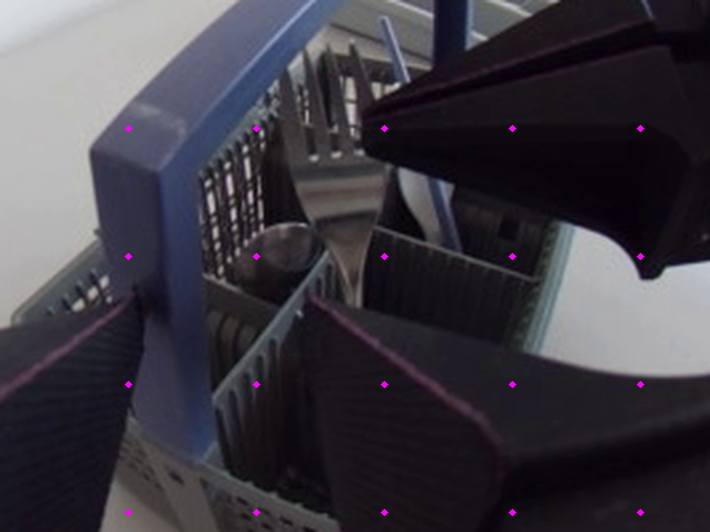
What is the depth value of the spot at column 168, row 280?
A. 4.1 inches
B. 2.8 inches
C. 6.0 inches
A. 4.1 inches
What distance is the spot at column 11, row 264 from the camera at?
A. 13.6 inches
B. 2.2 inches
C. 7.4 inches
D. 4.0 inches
A. 13.6 inches
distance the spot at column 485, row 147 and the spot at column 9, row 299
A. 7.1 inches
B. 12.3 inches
B. 12.3 inches
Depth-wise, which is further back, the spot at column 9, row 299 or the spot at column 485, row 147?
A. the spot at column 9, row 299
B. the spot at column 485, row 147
A. the spot at column 9, row 299
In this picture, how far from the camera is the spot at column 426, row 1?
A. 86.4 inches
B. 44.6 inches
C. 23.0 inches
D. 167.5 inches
C. 23.0 inches
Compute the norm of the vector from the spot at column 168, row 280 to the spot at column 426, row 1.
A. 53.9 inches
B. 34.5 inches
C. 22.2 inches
C. 22.2 inches
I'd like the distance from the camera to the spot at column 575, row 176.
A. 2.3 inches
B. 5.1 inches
B. 5.1 inches
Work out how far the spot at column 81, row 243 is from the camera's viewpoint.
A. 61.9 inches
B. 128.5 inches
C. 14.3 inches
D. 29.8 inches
C. 14.3 inches
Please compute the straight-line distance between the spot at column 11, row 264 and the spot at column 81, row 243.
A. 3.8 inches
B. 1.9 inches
B. 1.9 inches
